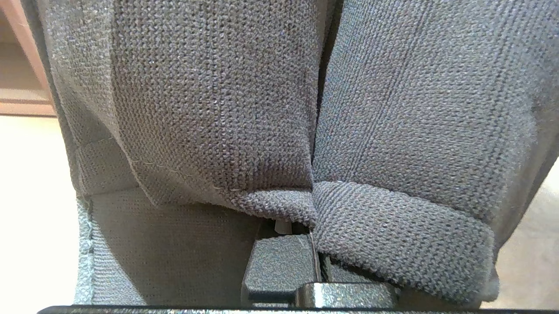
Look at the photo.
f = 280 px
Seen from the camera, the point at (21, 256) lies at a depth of 71.6 cm.
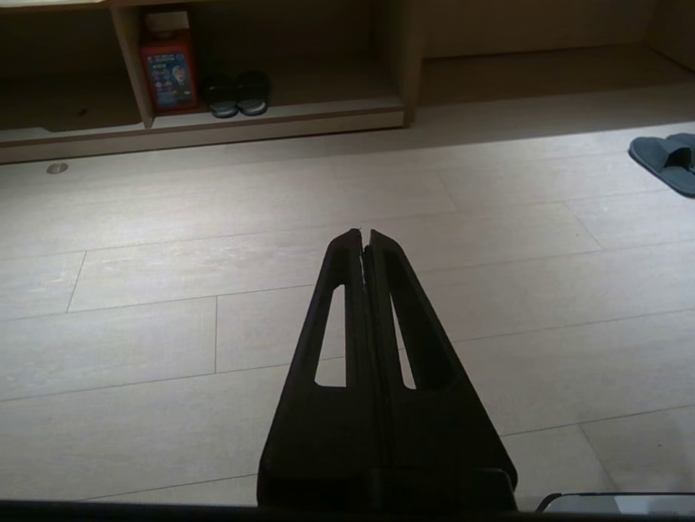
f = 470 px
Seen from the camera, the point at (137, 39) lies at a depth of 130.9 cm.
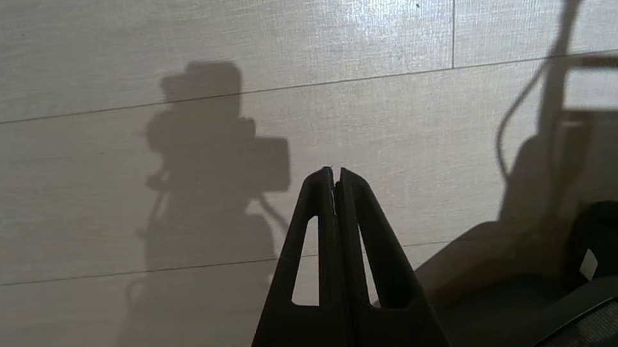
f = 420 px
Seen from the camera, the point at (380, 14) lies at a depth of 40.9 cm.
